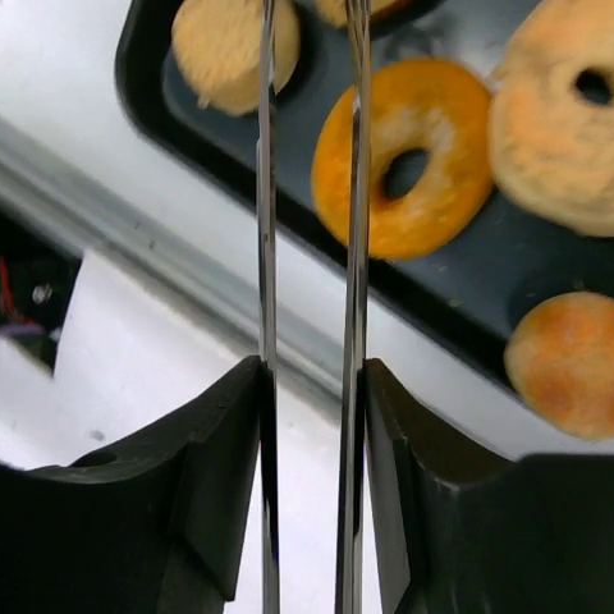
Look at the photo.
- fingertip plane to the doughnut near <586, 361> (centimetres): 4.1
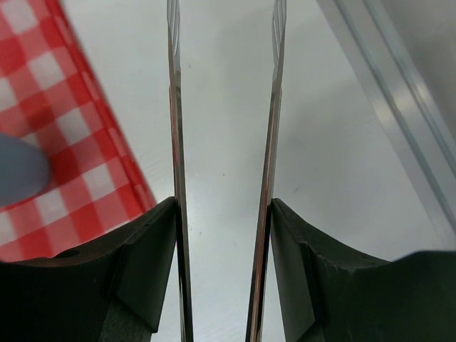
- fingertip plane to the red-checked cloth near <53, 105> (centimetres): 15.2
